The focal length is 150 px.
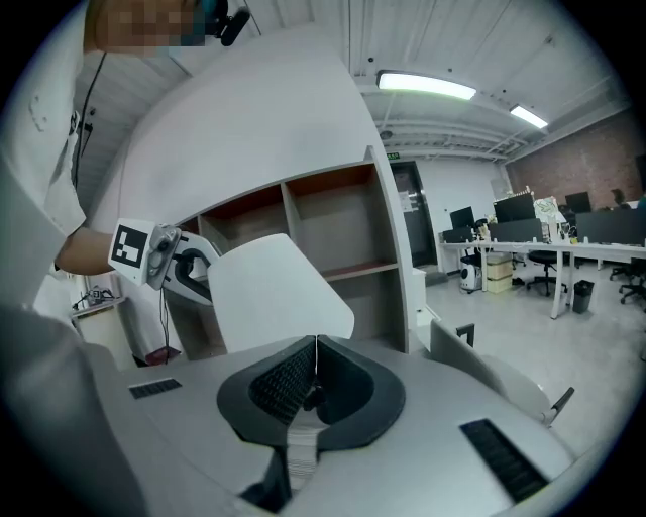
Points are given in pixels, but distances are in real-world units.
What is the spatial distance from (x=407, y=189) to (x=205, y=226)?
139.00 inches

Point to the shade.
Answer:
(268, 283)

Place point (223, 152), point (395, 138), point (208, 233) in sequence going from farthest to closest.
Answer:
point (395, 138)
point (223, 152)
point (208, 233)

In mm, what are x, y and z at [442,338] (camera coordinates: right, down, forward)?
(310, 207, 307)

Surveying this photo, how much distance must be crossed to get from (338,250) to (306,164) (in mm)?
336

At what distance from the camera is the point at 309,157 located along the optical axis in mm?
495

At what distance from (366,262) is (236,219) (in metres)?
0.51

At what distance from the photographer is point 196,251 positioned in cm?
19.8

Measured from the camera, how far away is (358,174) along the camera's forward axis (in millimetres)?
400

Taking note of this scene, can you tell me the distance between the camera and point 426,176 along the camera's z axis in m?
2.65

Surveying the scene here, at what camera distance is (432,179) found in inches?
103.60

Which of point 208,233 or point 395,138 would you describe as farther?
point 395,138

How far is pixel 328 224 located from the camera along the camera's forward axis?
494 mm

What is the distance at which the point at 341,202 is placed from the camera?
1.587 ft

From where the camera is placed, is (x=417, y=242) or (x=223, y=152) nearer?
(x=223, y=152)

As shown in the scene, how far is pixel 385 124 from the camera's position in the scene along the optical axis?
5.553 ft

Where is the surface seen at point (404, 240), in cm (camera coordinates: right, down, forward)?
(28.2, -6.1, 48.7)

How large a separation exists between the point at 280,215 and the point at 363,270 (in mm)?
344
